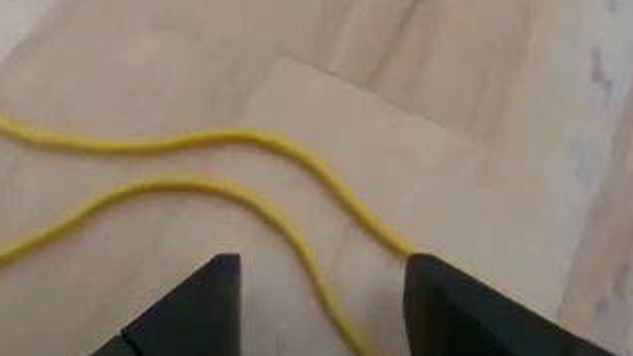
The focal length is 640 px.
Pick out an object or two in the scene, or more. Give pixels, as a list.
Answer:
- yellow band (80,212)

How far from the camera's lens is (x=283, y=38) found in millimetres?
122

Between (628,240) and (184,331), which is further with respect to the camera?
(628,240)

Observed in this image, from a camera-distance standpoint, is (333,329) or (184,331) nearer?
(184,331)

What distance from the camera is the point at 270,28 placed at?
122 mm

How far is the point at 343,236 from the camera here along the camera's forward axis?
108 millimetres

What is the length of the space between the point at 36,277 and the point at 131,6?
0.05 m

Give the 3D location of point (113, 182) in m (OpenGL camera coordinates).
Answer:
(-0.035, -0.001, -0.107)

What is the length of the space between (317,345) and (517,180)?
4.6 centimetres

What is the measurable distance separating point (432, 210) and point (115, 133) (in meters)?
0.06

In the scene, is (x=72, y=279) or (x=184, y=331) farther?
(x=72, y=279)

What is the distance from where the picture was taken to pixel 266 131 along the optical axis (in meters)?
0.11

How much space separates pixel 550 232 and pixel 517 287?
0.49 inches

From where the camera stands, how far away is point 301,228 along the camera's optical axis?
0.354 feet

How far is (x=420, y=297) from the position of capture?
9.7 centimetres

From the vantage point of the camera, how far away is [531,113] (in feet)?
0.41

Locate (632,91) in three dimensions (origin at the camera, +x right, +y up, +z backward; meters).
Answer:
(0.061, 0.017, -0.130)

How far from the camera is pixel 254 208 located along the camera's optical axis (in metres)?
0.11
